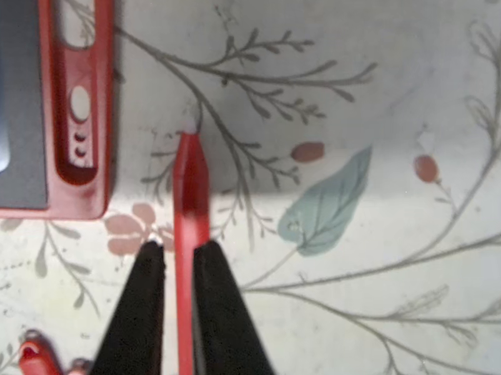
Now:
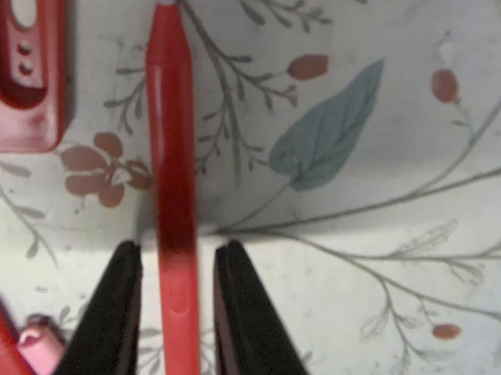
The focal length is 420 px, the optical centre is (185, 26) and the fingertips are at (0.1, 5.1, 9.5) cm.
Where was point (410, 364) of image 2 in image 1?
out of view
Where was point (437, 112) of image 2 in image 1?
[421, 191]
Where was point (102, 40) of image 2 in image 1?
[140, 130]
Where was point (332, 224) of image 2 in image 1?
[335, 287]
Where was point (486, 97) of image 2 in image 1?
[464, 178]
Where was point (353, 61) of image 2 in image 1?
[345, 147]
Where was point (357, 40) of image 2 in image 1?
[348, 130]
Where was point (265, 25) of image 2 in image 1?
[270, 118]
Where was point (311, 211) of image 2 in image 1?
[316, 274]
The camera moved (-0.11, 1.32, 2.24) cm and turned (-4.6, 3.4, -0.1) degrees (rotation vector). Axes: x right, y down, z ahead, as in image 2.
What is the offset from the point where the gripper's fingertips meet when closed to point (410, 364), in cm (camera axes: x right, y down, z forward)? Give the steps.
In image 1: out of view, so can't triangulate
Estimated depth ≈ 11.8 cm
Right of the camera ≈ 6.3 cm
Down from the camera ≈ 8.9 cm
From the fingertips = (right, down, depth) − fingertips = (6.3, 8.9, 11.8) − (0.1, 5.1, 9.5) = (6.2, 3.8, 2.3) cm
If I closed now, would that point be between the fingertips? no
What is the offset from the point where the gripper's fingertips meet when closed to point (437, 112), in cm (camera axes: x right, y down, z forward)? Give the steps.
In image 1: (421, 191)
Lens distortion: small
With the camera's turn undone = (421, 191) rotated by (4.6, -3.4, 0.1) degrees = (383, 149)
Shift in x = 383 − 437 = -54 px
Pixels from centre = 383 − 185 = 198 px
Depth = (focal length × move right − pixels from centre × move ahead) / shift = (420 × (-0.11) − 198 × 2.24) / (-54) = (-46.2 − 443.52) / (-54) = -489.72 / (-54) = 9.1 cm
Right of the camera ≈ 5.5 cm
Down from the camera ≈ 1.7 cm
From the fingertips = (right, down, depth) − fingertips = (5.5, 1.7, 9.1) − (0.1, 5.1, 9.5) = (5.4, -3.4, -0.4) cm
If I closed now, would that point be between the fingertips? no
